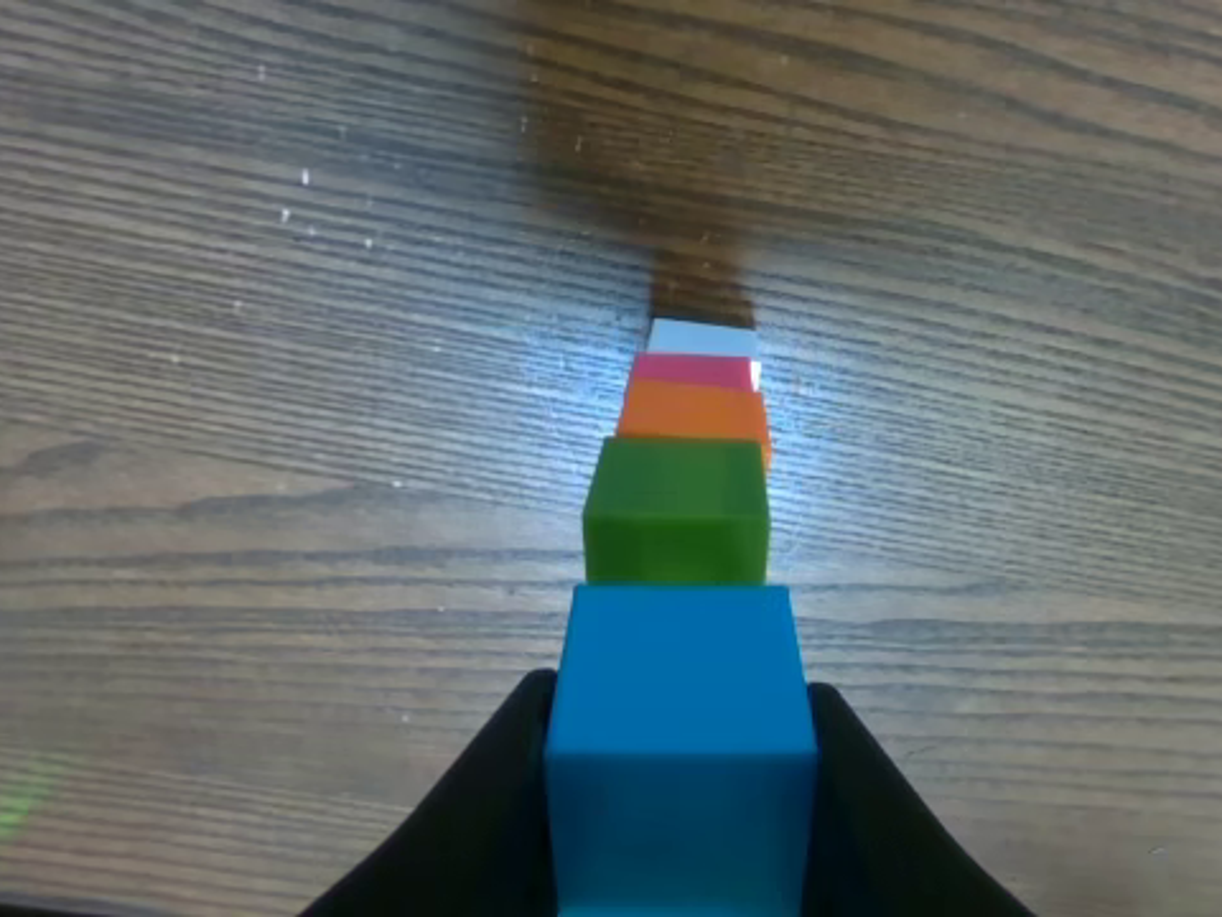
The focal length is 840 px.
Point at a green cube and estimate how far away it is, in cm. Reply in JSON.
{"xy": [675, 510], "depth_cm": 11.3}
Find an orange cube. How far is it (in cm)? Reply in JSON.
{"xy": [670, 408], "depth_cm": 14.2}
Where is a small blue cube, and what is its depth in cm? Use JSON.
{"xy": [683, 729], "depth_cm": 7.8}
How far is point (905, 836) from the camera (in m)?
0.07
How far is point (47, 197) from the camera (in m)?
0.20
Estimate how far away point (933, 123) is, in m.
0.19
